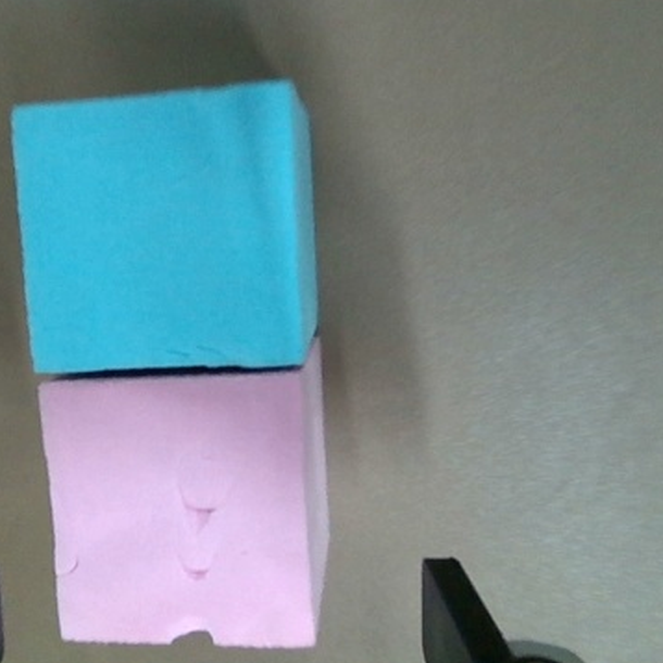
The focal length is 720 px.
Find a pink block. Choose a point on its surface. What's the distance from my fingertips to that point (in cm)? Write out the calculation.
Where the fingertips would meet: at (212, 569), depth: about 16.4 cm
Pink block: at (187, 476), depth: about 15.8 cm
Ahead = object depth - fingertip depth = 15.8 - 16.4 = -0.6 cm
Right of the fingertips: about -0.5 cm
Down from the fingertips: about -2.3 cm
Total distance = sqrt(ahead^2 + right^2 + down^2) = sqrt((-0.6)^2 + (-0.5)^2 + (-2.3)^2) = 2.4 cm
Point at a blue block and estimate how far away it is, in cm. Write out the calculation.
Location: (167, 202)
Opposite edges: (158, 94), (176, 368)
Span in the image = sqrt((176 - 158)^2 + (368 - 94)^2) = 275 px
Real span: about 5.7 cm
Distance from the camera = focal length * real span / span in the image = 720 * 5.7 / 275 = 14.9 cm
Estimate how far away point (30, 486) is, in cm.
22.7
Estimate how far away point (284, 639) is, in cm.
16.1
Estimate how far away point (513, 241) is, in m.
0.20
